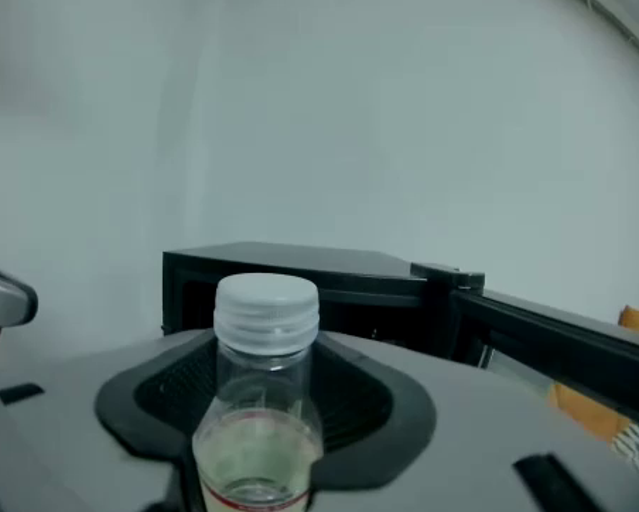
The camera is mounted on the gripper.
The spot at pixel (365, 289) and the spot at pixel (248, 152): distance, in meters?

It comes to 0.514 meters.

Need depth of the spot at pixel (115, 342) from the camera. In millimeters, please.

The camera is 432 millimeters from the spot at pixel (115, 342).

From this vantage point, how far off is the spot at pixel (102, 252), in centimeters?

Around 37.6 centimeters.

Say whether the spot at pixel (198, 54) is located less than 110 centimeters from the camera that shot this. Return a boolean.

True

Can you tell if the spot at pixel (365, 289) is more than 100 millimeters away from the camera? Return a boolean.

True

